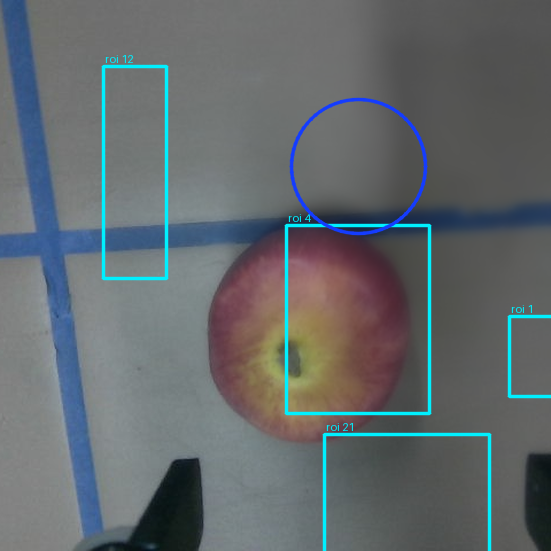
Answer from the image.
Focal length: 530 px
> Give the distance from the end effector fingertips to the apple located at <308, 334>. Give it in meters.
about 0.044 m
